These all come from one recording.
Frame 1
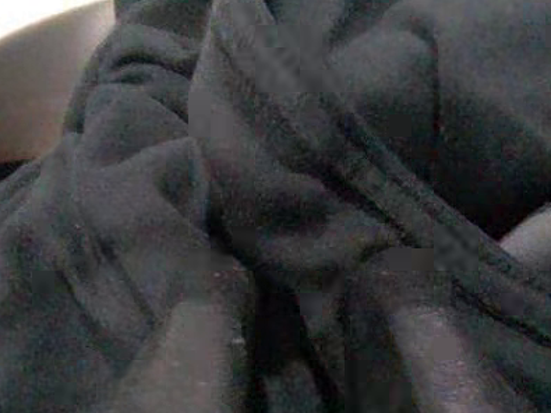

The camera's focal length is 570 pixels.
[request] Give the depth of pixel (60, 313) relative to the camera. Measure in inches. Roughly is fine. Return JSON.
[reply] {"answer_in": 4}
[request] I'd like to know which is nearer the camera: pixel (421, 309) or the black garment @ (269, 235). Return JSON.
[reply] {"answer": "pixel (421, 309)"}
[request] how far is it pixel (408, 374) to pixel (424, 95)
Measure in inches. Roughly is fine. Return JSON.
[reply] {"answer_in": 2}
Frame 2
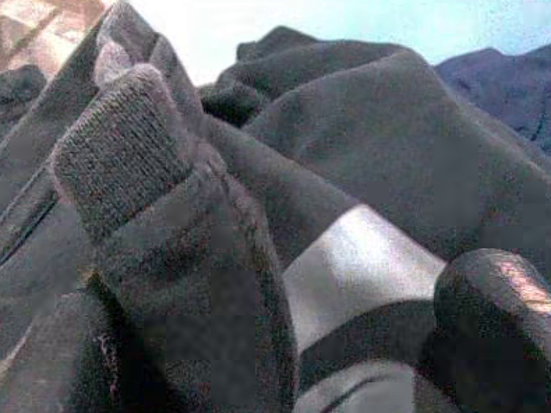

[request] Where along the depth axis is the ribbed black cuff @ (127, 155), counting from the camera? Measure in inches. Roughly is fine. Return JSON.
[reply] {"answer_in": 3}
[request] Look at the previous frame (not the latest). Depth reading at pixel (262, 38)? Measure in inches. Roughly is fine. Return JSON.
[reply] {"answer_in": 4}
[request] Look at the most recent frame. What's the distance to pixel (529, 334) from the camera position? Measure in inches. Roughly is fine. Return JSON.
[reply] {"answer_in": 3}
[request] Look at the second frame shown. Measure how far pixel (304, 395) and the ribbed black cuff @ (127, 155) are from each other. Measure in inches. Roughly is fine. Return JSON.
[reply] {"answer_in": 2}
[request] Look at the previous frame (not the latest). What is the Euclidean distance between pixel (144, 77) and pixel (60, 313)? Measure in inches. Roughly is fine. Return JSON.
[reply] {"answer_in": 2}
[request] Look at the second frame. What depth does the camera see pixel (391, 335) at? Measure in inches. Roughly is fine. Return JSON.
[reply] {"answer_in": 4}
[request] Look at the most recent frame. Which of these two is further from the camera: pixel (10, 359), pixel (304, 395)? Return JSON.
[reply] {"answer": "pixel (304, 395)"}
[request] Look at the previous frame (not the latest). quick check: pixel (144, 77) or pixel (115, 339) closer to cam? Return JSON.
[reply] {"answer": "pixel (115, 339)"}
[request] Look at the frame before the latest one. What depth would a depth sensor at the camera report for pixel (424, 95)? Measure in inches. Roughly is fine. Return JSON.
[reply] {"answer_in": 4}
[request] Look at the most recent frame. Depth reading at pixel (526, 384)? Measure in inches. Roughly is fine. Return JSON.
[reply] {"answer_in": 3}
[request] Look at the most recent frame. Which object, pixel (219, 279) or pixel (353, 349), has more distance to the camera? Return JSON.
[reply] {"answer": "pixel (353, 349)"}
